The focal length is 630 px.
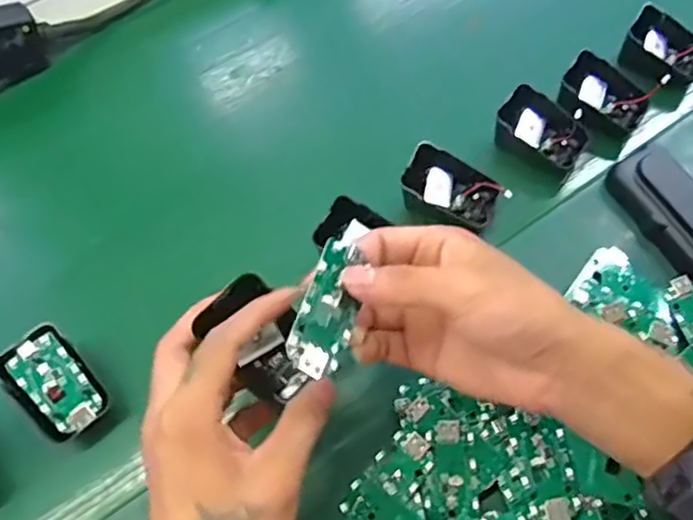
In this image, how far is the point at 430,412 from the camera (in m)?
0.379

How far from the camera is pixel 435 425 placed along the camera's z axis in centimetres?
37.4

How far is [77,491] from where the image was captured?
508 mm

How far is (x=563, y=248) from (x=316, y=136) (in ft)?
1.090

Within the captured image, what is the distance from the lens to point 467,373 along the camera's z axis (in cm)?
31.8

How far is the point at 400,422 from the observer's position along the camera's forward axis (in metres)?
0.390

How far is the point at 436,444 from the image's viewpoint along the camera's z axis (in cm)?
37.1

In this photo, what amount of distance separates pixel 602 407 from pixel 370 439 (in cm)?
15.1

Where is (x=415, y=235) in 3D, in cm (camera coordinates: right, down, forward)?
(3.7, -1.3, 32.3)

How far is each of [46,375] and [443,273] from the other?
0.271m

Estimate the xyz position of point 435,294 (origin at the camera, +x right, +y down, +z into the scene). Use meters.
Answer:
(0.042, 0.015, 0.287)

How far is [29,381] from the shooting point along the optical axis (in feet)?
1.361

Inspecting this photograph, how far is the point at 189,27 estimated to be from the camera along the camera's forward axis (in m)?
0.642

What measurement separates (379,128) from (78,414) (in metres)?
0.438

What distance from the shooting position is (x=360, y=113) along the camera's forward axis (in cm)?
71.1

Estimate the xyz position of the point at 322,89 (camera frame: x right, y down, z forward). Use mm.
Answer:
(-24, -193, 705)

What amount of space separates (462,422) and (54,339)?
0.263 metres

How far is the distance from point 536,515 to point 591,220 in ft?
0.717
